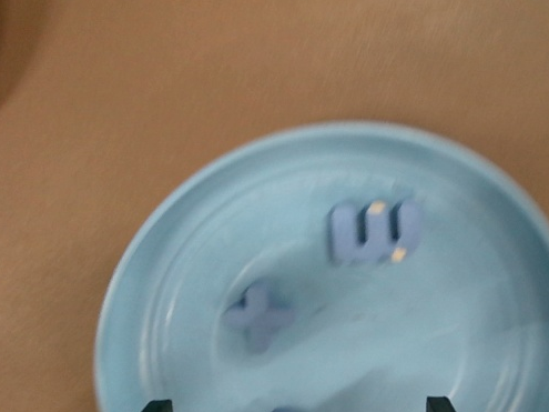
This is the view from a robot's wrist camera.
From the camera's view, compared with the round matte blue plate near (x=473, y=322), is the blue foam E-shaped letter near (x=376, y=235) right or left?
Left
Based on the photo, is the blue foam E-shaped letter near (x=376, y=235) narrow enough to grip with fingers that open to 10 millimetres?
No
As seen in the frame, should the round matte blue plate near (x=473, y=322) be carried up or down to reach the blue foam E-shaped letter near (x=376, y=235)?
Up
